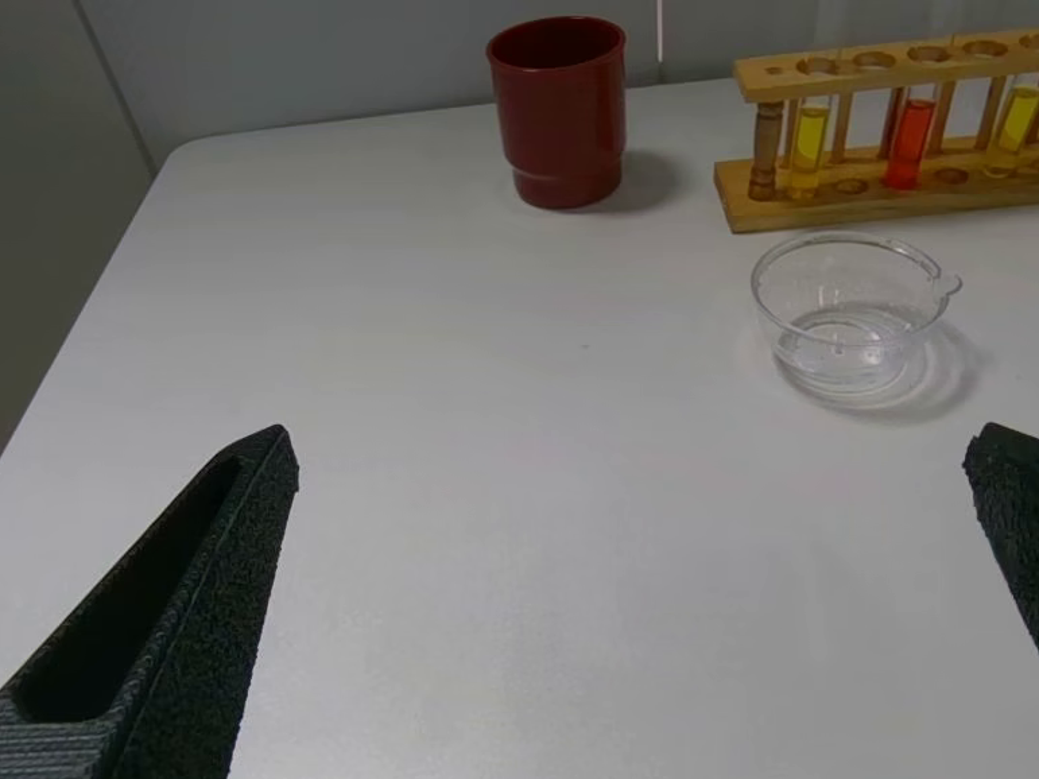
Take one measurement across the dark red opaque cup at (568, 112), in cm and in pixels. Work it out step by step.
Physical span: about 7.3 cm
Edges: (499, 112), (623, 112)
Apparent span = 623 - 499 = 124 px
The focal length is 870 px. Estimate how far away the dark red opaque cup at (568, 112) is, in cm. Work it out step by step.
Distance from the camera = focal length * physical span / apparent span = 870 * 7.3 / 124 = 51.2 cm
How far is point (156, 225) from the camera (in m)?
0.582
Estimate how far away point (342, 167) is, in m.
0.609
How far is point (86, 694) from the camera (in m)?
0.078
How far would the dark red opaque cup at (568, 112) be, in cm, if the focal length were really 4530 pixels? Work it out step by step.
Distance from the camera = focal length * physical span / apparent span = 4530 * 7.3 / 124 = 266.7 cm
